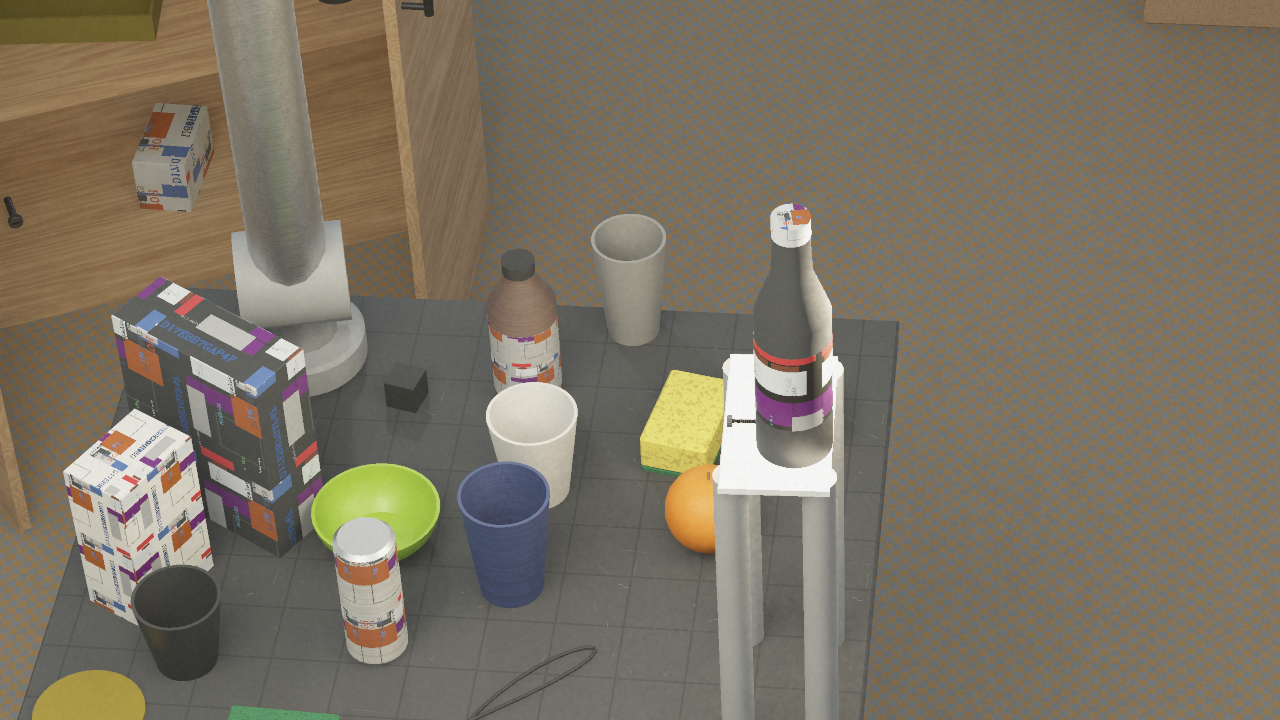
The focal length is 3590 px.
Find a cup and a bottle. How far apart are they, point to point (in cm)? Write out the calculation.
Cup: at (507, 530), depth ≈ 303.7 cm
Bottle: at (523, 325), depth ≈ 321.9 cm
Gap across the image ≈ 17.5 cm
Depth gap = 321.9 - 303.7 = 18.2 cm
Straight-line distance = √(gap across the image² + depth gap²) = √(17.5² + 18.2²) = 25.2 cm
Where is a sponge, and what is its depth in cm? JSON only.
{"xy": [684, 425], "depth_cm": 321.9}
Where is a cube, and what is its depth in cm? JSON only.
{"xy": [406, 387], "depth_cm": 328.6}
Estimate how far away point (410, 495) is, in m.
3.200
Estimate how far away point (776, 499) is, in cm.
320.2
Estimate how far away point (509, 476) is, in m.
3.097
